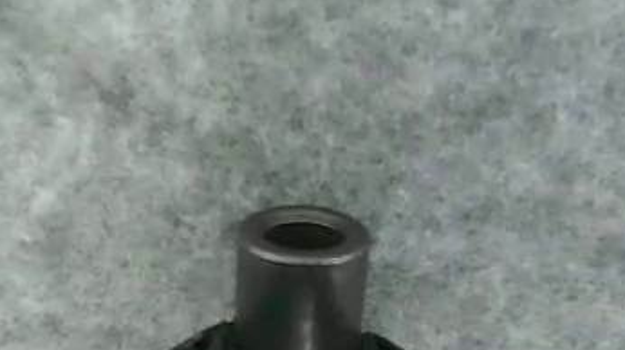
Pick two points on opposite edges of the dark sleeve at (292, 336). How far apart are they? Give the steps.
Physical size ≈ 1.8 cm
Endpoints: (236, 334), (359, 340)
Size in the image = √((359 - 236)² + (340 - 334)²) = 123 px
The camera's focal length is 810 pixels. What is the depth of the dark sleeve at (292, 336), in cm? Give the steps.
Depth = focal length · physical size / size in the image = 810 · 1.8 / 123 = 11.9 cm
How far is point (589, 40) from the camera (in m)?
0.128
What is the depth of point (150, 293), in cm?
13.9
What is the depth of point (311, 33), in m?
0.129
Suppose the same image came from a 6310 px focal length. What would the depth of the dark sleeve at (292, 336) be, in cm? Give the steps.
Depth = focal length · physical size / size in the image = 6310 · 1.8 / 123 = 92.3 cm
